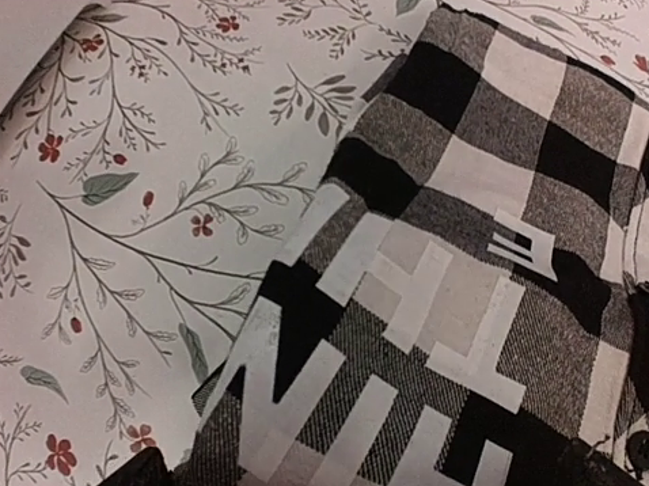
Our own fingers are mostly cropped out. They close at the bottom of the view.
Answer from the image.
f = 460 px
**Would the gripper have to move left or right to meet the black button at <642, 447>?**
Hmm, right.

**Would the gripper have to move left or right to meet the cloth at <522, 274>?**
Hmm, right.

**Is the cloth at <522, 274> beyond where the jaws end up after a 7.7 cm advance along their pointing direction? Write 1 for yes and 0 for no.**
0

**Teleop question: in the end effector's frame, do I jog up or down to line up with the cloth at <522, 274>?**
The gripper should go up.

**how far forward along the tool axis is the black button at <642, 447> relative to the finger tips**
About 0.011 m.

